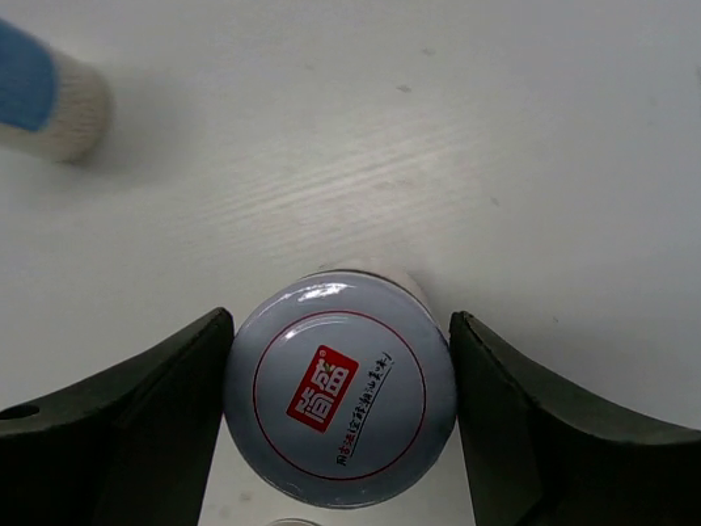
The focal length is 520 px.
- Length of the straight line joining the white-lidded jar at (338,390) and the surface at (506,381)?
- 4.5 centimeters
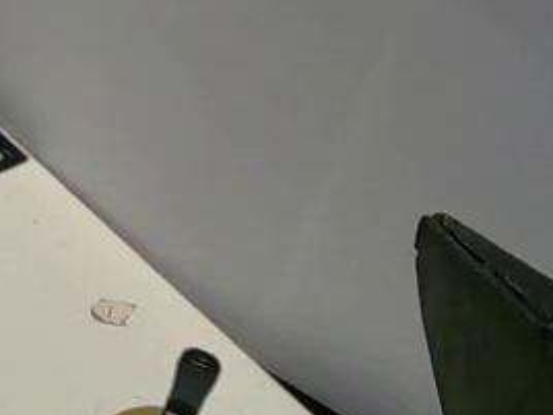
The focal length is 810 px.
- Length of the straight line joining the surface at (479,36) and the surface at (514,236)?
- 11.3 centimeters
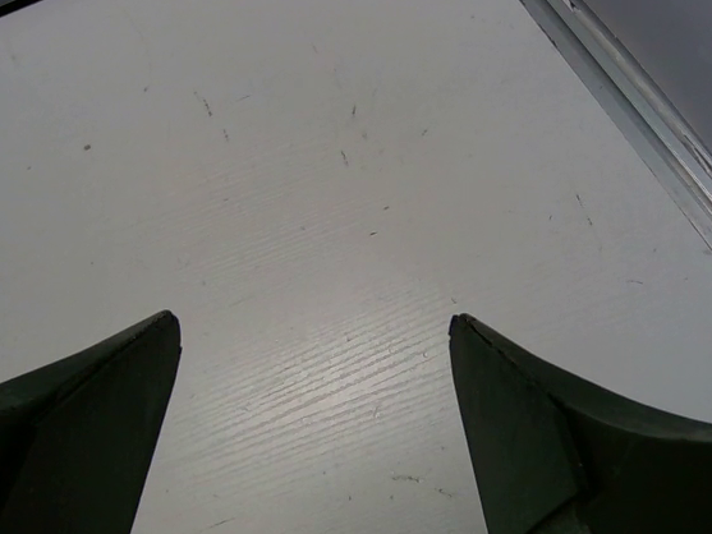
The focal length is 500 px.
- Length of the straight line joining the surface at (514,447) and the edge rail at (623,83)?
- 40.6 centimeters
